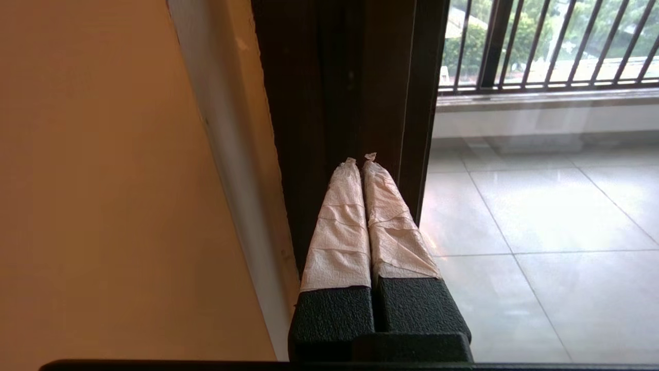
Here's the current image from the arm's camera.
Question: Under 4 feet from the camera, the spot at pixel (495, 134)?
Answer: no

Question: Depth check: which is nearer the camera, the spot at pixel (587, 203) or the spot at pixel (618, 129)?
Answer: spot at pixel (587, 203)

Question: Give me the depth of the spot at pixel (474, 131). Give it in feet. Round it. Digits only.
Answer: 7

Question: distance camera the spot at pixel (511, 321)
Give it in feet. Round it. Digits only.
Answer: 4

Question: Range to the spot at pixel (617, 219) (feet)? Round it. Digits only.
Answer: 5

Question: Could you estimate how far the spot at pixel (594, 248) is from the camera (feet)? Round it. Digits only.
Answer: 5

